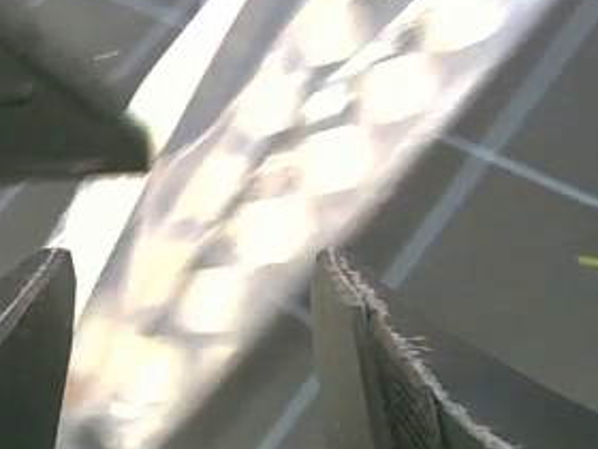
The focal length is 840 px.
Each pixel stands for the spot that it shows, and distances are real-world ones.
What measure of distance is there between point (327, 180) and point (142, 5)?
0.600 feet

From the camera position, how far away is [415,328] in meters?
0.109

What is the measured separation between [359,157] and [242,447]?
14.5cm

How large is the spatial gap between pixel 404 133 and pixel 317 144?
4.2cm

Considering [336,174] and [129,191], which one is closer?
[129,191]

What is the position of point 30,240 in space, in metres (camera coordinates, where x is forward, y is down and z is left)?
(0.428, 0.009, 0.141)

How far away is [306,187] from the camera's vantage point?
0.402 metres

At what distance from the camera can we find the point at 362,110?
0.417 m

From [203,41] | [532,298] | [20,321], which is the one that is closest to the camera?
[20,321]

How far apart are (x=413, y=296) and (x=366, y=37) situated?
150 millimetres

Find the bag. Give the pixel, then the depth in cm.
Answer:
(342, 127), 41.4 cm

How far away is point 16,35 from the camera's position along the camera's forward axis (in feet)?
0.655

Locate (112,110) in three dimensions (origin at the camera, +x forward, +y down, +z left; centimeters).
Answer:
(21.3, -3.0, 4.9)

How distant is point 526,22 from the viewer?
41.9cm

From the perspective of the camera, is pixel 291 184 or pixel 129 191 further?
pixel 291 184

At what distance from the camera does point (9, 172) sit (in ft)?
0.706

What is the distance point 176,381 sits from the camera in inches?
14.51

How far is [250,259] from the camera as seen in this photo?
1.278 ft
